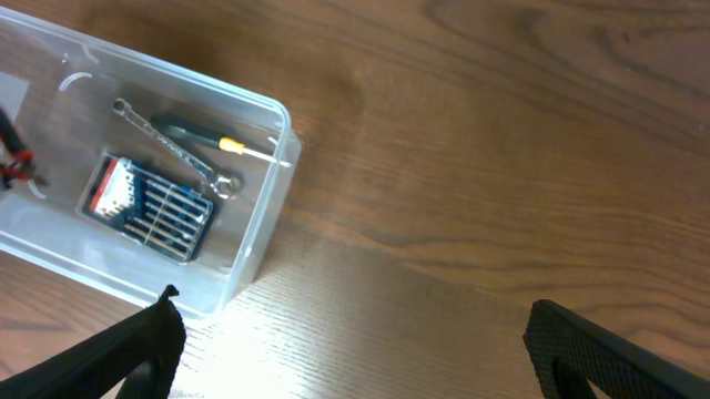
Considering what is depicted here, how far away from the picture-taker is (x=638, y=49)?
1.149ft

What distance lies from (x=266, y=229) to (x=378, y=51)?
21.6 cm

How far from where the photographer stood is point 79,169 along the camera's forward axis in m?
0.39

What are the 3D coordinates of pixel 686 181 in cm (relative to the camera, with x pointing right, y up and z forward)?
(31.9, 1.6, 34.0)

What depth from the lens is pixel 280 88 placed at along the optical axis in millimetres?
379

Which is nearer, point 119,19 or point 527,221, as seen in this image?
point 527,221

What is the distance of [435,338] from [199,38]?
40.1 cm

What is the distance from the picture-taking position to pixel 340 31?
1.237ft

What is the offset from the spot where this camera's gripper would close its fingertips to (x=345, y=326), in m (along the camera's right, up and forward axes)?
(-0.006, -0.094, 0.265)

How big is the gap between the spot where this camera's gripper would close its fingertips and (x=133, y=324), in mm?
51

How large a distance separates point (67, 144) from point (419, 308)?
0.42 meters

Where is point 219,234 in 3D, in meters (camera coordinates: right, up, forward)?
(-0.138, -0.038, 0.375)

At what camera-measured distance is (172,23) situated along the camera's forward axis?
393mm

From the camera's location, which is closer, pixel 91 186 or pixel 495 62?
pixel 495 62

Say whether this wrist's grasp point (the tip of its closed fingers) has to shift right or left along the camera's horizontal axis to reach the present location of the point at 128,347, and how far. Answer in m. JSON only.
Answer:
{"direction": "left", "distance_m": 0.047}

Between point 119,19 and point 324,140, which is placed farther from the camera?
point 119,19

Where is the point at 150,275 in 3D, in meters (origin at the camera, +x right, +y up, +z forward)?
(-0.213, -0.082, 0.378)

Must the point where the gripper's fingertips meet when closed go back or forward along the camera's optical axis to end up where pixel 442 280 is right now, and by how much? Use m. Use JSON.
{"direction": "forward", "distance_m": 0.260}

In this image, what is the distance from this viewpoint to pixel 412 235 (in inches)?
14.14

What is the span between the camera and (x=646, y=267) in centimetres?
33.9

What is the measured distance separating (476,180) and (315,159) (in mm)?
163

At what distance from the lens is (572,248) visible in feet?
1.13

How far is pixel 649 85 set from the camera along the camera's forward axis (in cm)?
34.8

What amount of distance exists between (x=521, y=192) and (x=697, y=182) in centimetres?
16.2

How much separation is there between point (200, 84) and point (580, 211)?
368 millimetres
